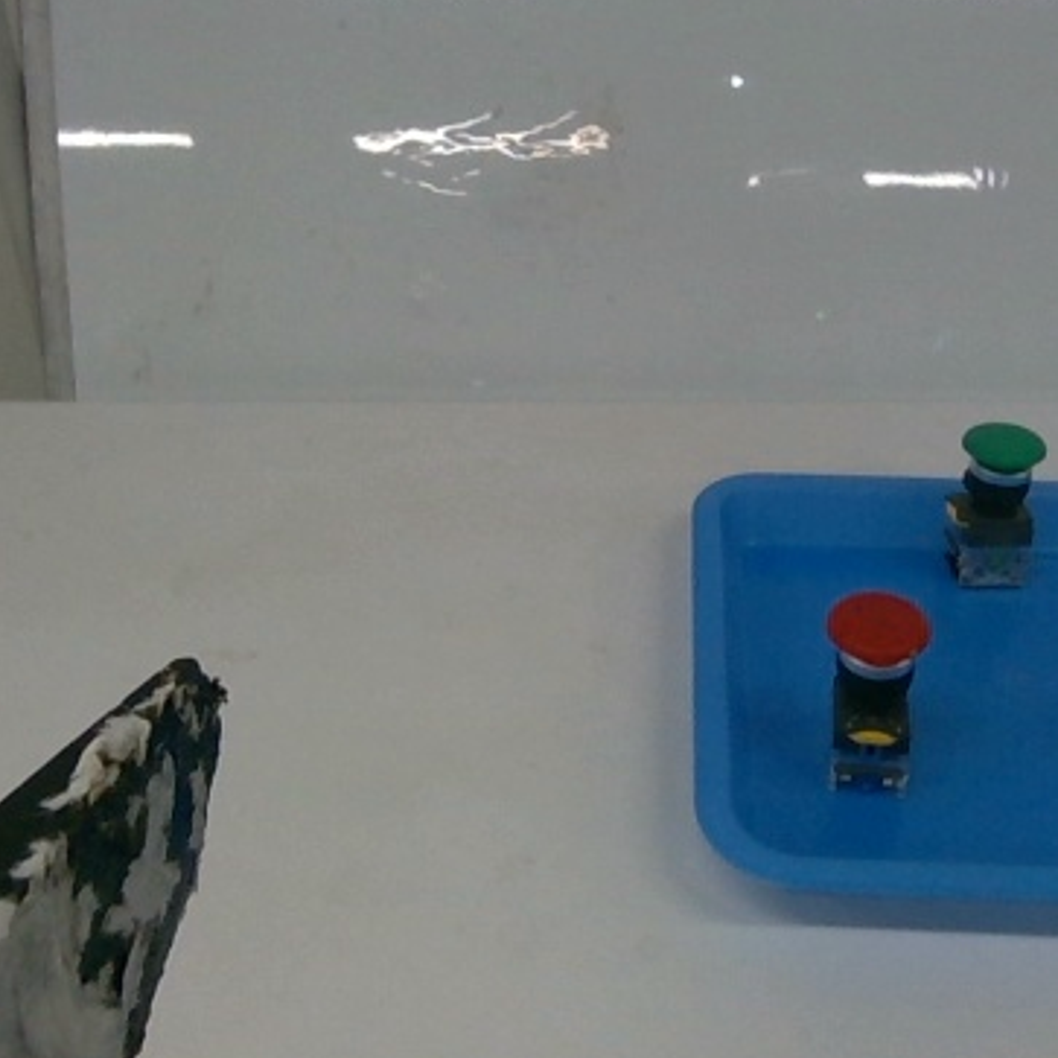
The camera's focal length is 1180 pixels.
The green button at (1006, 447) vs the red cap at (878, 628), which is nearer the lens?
the red cap
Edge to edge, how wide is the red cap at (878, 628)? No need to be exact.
4 centimetres
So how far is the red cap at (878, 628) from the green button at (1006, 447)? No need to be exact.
16 centimetres
